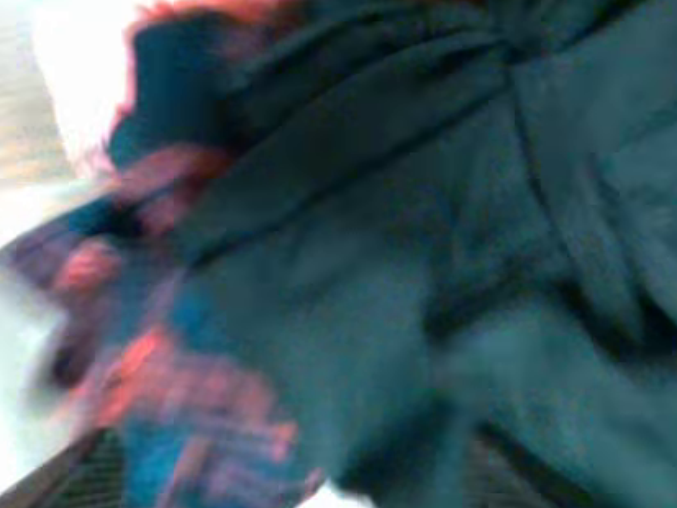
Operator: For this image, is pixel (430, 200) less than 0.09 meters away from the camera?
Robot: No.
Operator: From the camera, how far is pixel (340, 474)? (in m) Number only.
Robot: 0.154
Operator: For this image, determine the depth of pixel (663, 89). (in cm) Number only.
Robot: 14.4
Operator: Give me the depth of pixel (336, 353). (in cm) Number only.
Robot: 14.4
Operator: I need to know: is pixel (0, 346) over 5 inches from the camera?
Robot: Yes.
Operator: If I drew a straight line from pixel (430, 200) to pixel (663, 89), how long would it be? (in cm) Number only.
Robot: 6.5
